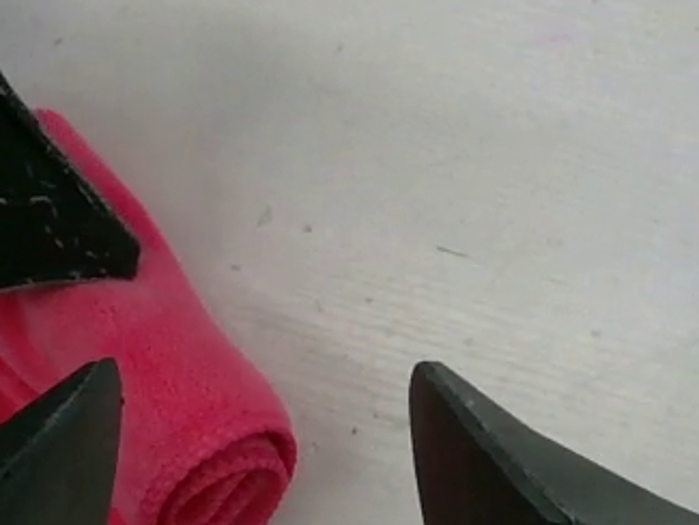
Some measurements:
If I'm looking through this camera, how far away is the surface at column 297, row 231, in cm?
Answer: roughly 28.5cm
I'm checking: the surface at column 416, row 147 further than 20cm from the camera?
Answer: yes
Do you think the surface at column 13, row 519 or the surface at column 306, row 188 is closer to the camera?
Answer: the surface at column 13, row 519
